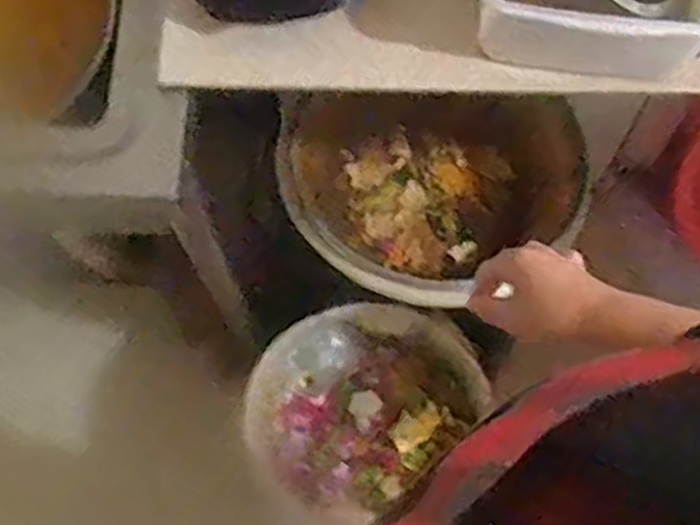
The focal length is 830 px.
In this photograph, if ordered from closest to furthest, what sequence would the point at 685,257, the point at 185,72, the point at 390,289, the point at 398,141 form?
the point at 185,72 → the point at 390,289 → the point at 398,141 → the point at 685,257

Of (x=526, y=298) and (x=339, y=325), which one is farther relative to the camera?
(x=339, y=325)

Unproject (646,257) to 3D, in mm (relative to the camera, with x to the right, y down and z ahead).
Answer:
(568, -9, 1558)

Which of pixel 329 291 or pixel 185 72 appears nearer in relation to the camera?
pixel 185 72

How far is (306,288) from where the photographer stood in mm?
1276

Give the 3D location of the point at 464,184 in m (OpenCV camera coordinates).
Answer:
(0.165, -0.112, 1.182)

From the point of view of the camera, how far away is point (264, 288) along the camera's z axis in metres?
1.28

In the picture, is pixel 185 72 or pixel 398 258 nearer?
pixel 185 72

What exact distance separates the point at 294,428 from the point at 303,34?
2.111ft

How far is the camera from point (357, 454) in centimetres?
123.6

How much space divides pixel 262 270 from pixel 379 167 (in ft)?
0.82

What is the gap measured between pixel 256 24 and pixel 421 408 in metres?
0.69

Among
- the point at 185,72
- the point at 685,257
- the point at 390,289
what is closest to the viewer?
the point at 185,72

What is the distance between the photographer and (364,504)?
121.1 cm

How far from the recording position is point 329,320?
1.26 metres

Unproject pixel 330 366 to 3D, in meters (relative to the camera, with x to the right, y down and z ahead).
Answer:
(-0.029, 0.156, 1.251)

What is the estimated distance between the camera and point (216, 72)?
781 mm

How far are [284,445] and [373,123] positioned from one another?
0.48 m

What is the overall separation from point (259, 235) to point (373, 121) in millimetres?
243

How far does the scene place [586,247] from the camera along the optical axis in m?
1.60

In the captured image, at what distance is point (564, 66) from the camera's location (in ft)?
2.45

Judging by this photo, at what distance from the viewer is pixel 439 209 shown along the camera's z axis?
46.06 inches

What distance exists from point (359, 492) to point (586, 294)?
0.71m
